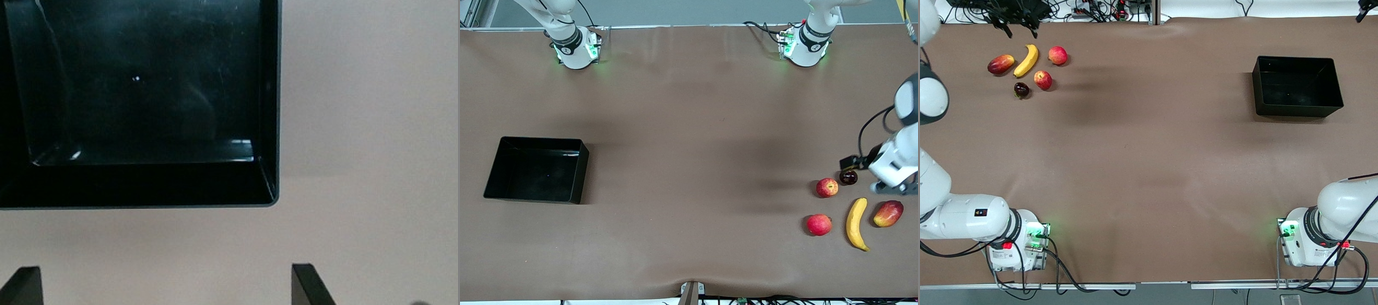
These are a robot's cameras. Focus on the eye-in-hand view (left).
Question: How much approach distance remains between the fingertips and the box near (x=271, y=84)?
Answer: Approx. 292 millimetres

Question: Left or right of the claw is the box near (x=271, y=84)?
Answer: Right

